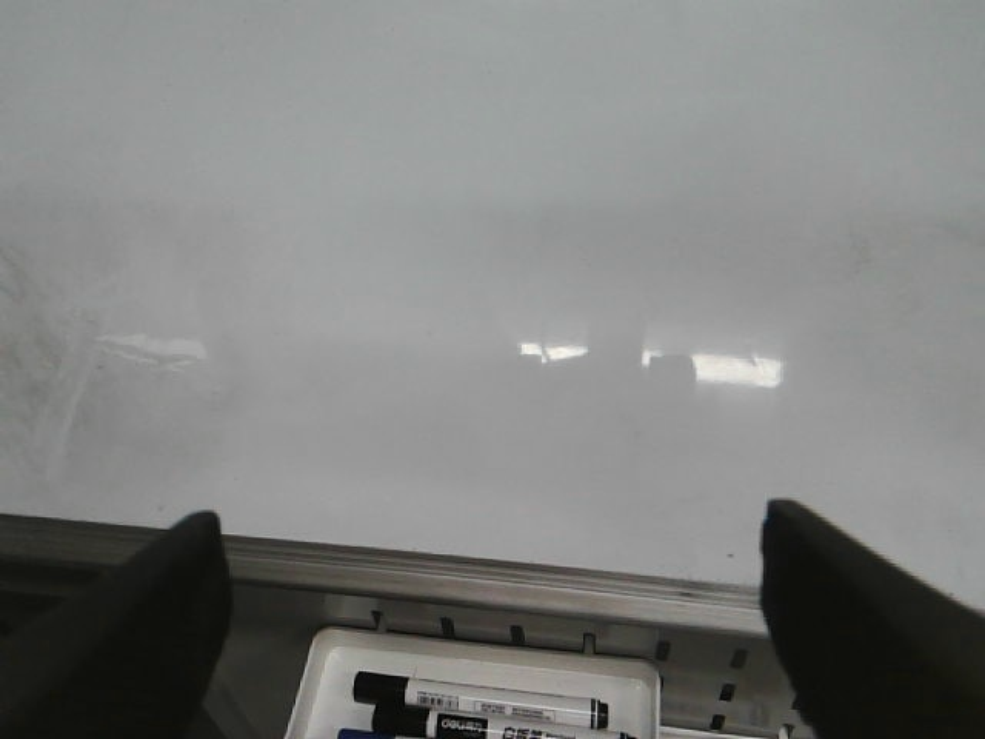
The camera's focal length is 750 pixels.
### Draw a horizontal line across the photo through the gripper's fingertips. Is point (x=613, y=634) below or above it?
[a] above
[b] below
[b] below

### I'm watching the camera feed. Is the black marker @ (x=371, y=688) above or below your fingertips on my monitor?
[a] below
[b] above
[a] below

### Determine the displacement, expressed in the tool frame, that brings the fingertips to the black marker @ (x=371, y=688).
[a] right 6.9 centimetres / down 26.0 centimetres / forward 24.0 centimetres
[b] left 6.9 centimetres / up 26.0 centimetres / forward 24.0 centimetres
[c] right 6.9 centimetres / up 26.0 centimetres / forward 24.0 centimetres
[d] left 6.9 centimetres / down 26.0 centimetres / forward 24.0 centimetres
[d] left 6.9 centimetres / down 26.0 centimetres / forward 24.0 centimetres

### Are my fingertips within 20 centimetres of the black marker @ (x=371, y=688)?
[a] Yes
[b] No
[b] No

